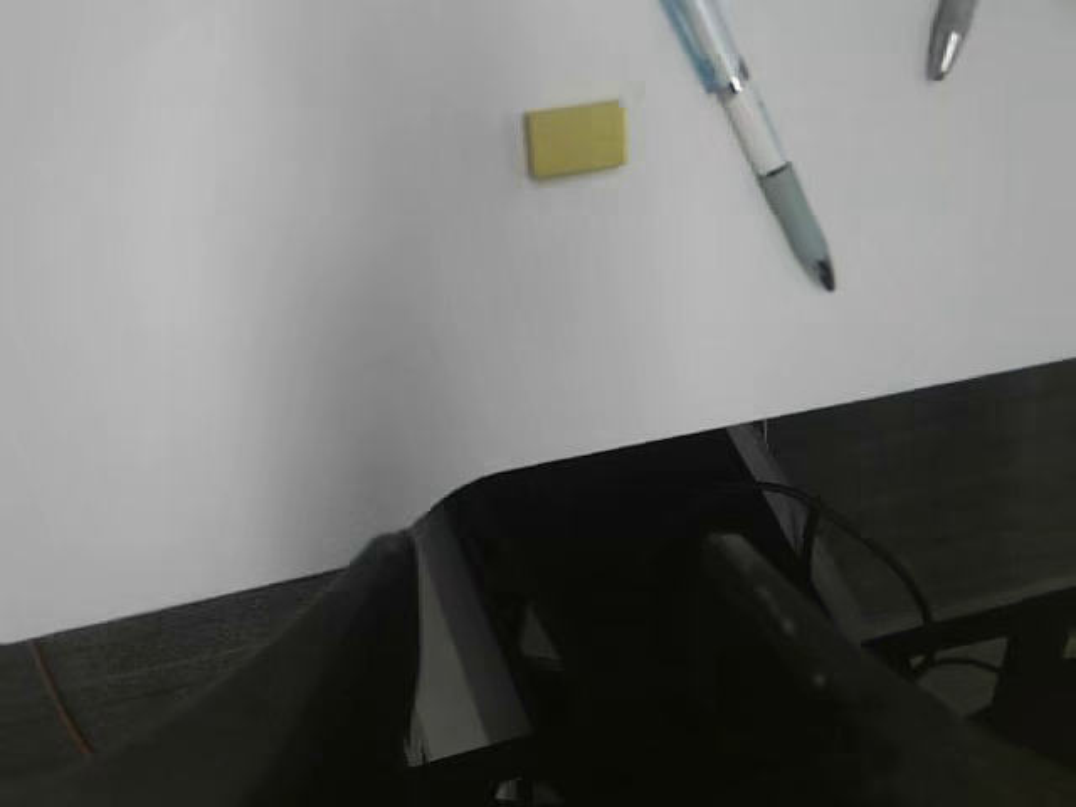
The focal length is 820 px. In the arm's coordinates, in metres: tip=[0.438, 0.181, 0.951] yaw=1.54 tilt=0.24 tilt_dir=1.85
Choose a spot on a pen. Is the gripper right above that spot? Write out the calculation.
Pen: pixel (718, 68)
Spot straight below the gripper: (430, 334)
Gap right in the picture ~ 0.096 m
Gap up in the picture ~ 0.086 m
Picture right, in the arm's axes = (cos(yaw), sin(yaw)) = (cos(1.54), sin(1.54)) = (0.031, 1.000)
Picture up, in the arm's axes = (-sin(yaw), cos(yaw)) = (-1.000, 0.031)
Move = gap right * picture right + gap up * picture up = 0.096 * (0.031, 1.000) + 0.086 * (-1.000, 0.031) = (-0.083, 0.099) m
Goal = tip + move = (0.438, 0.181) + (-0.083, 0.099) = (0.355, 0.280) m
Length of the move = sqrt((-0.083)**2 + 0.099**2) = 0.129 m
Lined up (within 0.02 m)? 0.129 >= 0.02, so no
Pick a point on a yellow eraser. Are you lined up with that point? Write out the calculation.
Yellow eraser: pixel (574, 138)
Spot straight below the gripper: (430, 334)
Gap right in the picture ~ 0.047 m
Gap up in the picture ~ 0.064 m
Picture right, in the arm's axes = (cos(yaw), sin(yaw)) = (cos(1.54), sin(1.54)) = (0.031, 1.000)
Picture up, in the arm's axes = (-sin(yaw), cos(yaw)) = (-1.000, 0.031)
Move = gap right * picture right + gap up * picture up = 0.047 * (0.031, 1.000) + 0.064 * (-1.000, 0.031) = (-0.063, 0.049) m
Goal = tip + move = (0.438, 0.181) + (-0.063, 0.049) = (0.375, 0.230) m
Length of the move = sqrt((-0.063)**2 + 0.049**2) = 0.080 m
Lined up (within 0.02 m)? 0.080 >= 0.02, so no
